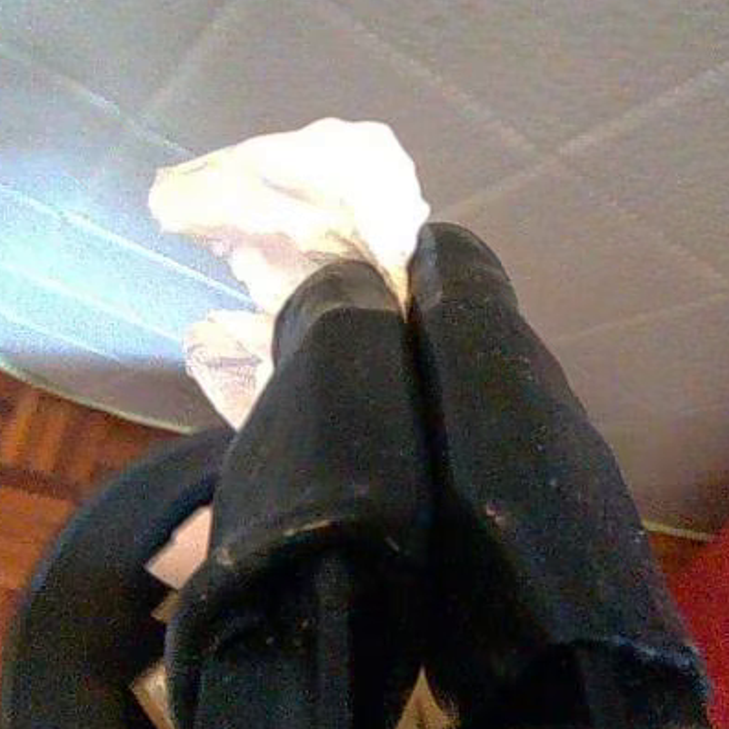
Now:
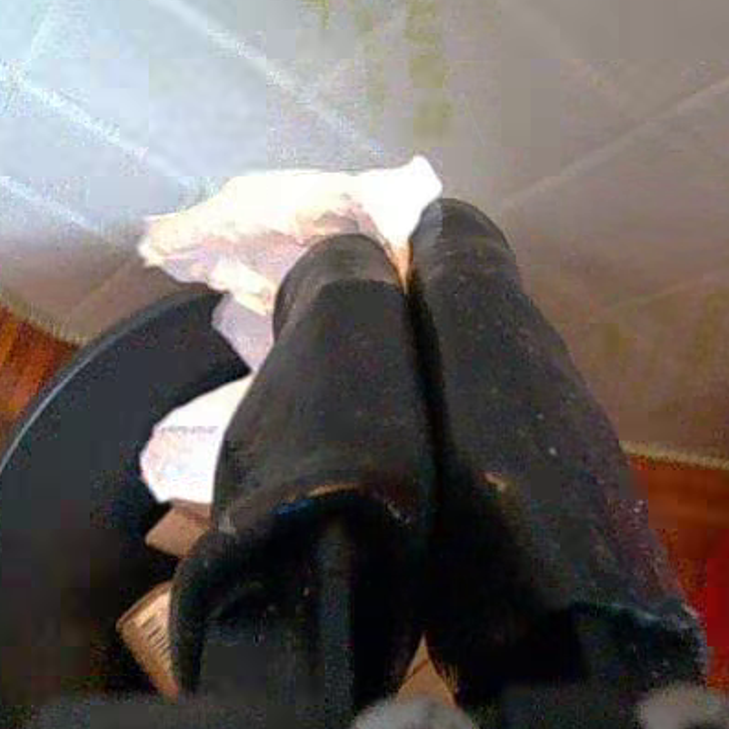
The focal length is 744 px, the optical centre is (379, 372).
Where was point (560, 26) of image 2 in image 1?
hidden
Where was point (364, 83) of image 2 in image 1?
hidden
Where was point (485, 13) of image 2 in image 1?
hidden
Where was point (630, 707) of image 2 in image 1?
on the gripper
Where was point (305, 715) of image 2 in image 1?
on the gripper
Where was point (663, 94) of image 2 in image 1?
hidden
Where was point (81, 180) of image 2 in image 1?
[85, 338]
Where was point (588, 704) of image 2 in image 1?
on the gripper
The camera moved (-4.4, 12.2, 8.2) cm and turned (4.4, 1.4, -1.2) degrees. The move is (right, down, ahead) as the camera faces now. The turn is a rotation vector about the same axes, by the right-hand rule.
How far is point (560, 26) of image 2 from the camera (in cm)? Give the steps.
In image 1: hidden, so can't triangulate
Depth: about 26.1 cm
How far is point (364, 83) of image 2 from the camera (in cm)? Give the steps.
In image 1: hidden, so can't triangulate
Depth: about 30.9 cm
